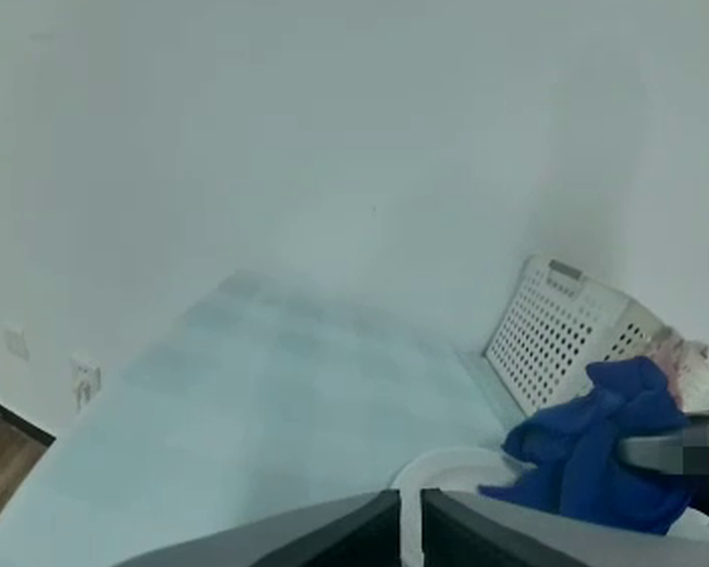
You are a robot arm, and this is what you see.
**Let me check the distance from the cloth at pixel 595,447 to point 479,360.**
13.8 inches

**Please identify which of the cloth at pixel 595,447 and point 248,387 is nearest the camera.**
the cloth at pixel 595,447

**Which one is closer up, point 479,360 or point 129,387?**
point 129,387

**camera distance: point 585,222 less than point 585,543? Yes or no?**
no

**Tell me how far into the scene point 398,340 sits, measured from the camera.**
18.6 inches

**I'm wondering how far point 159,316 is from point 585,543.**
25.9 inches

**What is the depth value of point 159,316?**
21.4 inches

